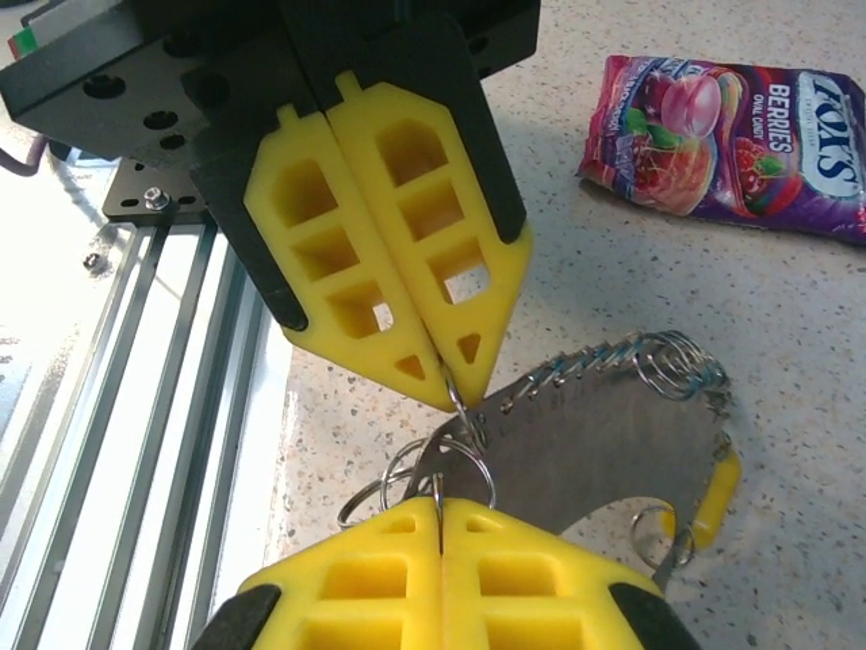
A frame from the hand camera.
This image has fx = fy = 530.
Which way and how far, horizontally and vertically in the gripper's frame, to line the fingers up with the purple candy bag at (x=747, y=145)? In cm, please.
right by 16.5 cm, then up by 3.7 cm

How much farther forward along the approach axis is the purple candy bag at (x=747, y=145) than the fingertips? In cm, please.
about 22.9 cm

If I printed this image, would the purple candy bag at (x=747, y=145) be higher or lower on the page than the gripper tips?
higher

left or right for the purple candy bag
right

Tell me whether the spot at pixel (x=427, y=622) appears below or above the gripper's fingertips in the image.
below

